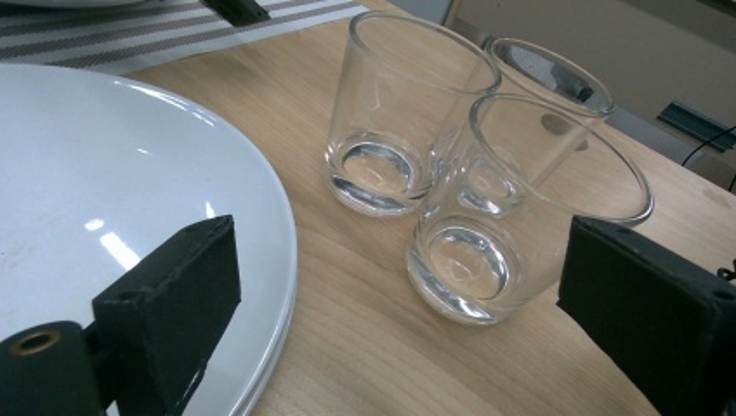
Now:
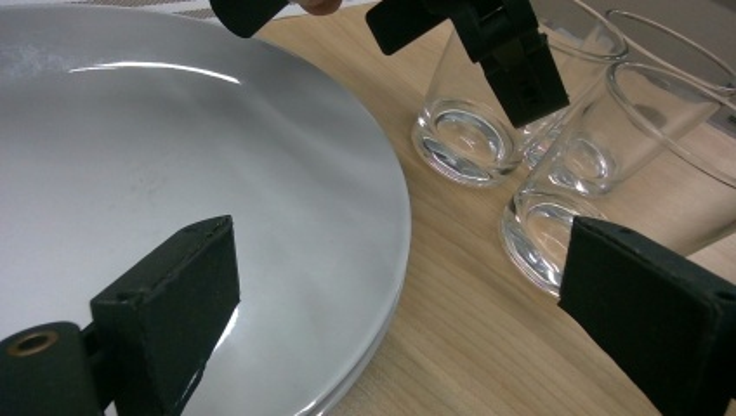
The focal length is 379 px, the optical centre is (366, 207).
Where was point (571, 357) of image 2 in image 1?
[473, 384]
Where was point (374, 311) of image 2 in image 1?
[246, 368]
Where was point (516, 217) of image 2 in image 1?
[418, 244]
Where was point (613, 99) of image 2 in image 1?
[472, 136]
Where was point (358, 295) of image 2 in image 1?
[236, 351]
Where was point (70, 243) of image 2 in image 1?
out of view
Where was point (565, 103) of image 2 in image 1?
moved
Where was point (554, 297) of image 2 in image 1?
[459, 323]
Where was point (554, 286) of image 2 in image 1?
[457, 313]
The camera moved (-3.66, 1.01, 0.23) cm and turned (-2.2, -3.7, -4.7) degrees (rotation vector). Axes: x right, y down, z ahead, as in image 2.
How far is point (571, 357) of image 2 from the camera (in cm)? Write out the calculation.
Match in image 1: (473, 384)
Lens distortion: small
Corrected for the turn = (473, 384) rotated by (2.2, 3.7, 4.7) degrees = (483, 379)
Shift in x = 483 - 571 = -88 px
Pixels from centre = 483 - 366 = 117 px
Depth = (focal length × move right - pixels from centre × move ahead) / shift = (379 × (-3.66) - 117 × 0.23) / (-88) = (-1387.14 - 26.91) / (-88) = -1414.05 / (-88) = 16.1 cm
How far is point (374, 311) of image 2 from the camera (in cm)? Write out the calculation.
Match in image 1: (246, 368)
Lens distortion: small
Corrected for the turn = (246, 368) rotated by (2.2, 3.7, 4.7) degrees = (262, 339)
Shift in x = 262 - 374 = -112 px
Pixels from centre = 262 - 366 = -104 px
Depth = (focal length × move right - pixels from centre × move ahead) / shift = (379 × (-3.66) - (-104) × 0.23) / (-112) = (-1387.14 - (-23.92)) / (-112) = -1363.22 / (-112) = 12.2 cm
